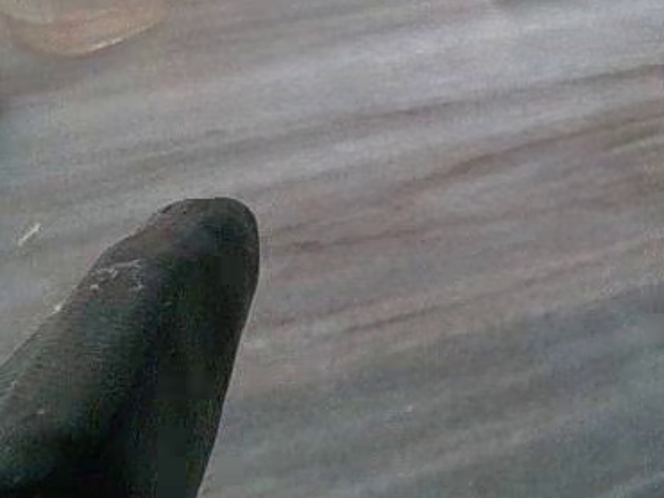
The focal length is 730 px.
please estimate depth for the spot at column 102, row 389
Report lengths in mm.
63 millimeters
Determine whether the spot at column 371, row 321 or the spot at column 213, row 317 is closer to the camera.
The spot at column 213, row 317
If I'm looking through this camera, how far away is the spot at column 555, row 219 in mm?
224 millimeters
